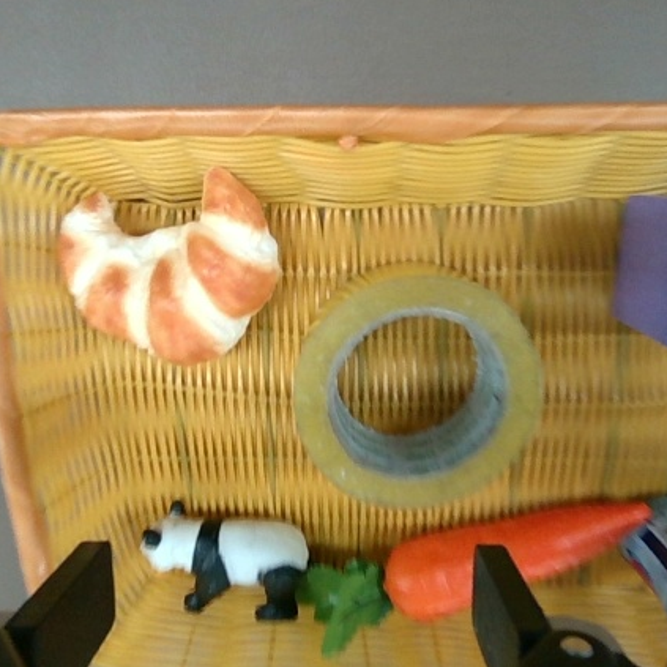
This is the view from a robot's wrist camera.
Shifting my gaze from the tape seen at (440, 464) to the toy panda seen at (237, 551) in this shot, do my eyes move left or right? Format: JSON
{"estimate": "left"}
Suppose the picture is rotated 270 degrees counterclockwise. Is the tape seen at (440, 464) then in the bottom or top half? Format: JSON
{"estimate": "bottom"}
